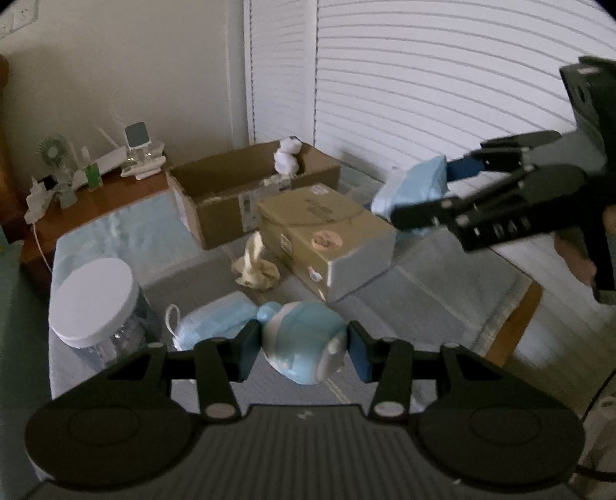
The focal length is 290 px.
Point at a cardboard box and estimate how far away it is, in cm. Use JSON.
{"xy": [326, 237], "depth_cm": 27.3}
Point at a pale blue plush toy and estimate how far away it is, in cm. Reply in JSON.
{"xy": [304, 335], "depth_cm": 12.6}
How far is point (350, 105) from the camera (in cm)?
50.7
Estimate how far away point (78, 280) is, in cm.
21.2
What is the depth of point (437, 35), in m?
0.290
